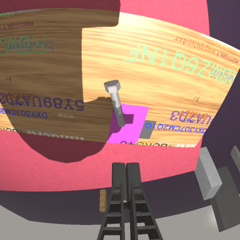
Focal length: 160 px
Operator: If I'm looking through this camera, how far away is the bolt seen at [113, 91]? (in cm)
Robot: 21.1
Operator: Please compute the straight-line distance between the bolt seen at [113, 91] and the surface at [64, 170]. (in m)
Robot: 0.265
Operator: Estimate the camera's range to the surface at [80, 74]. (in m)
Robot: 0.211
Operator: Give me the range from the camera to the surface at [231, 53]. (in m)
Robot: 0.190
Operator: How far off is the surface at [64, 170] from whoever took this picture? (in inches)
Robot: 14.6
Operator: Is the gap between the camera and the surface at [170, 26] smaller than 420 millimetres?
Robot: yes
